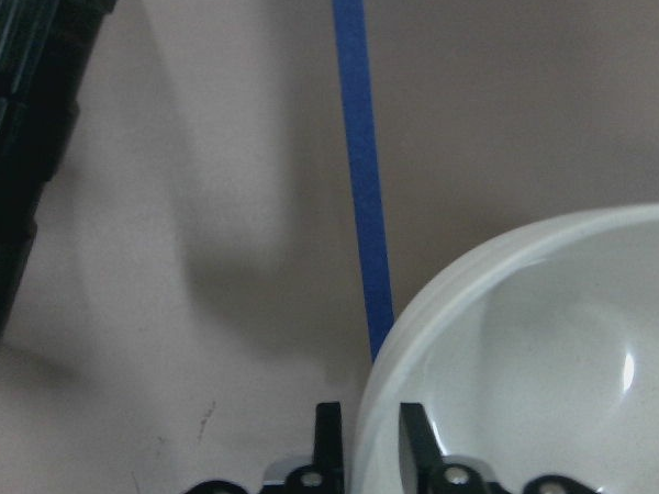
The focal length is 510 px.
Operator: Find the distance between the point at [125, 246] and the camera.
(A) 0.247 m (B) 0.176 m
Robot: (B)
Operator: Compute the depth of the point at [242, 250] in camera coordinates.
(A) 0.179 m (B) 0.329 m (C) 0.097 m (D) 0.053 m
Robot: (A)
Operator: Depth of the point at [510, 227] from the viewer?
(A) 0.289 m (B) 0.116 m (C) 0.183 m (D) 0.457 m
Robot: (C)
Operator: please estimate depth for the point at [439, 82]
(A) 0.171 m (B) 0.316 m (C) 0.093 m
Robot: (A)
Operator: Is the point at [447, 144] less than 0.38 m away from where the picture was taken?
(A) No (B) Yes
Robot: (B)
Operator: I'd like the distance from the camera to the point at [327, 89].
(A) 0.252 m (B) 0.169 m
Robot: (B)
Operator: From where this photo was taken, how far away is the point at [107, 120]?
(A) 0.082 m (B) 0.041 m (C) 0.167 m (D) 0.020 m
Robot: (C)
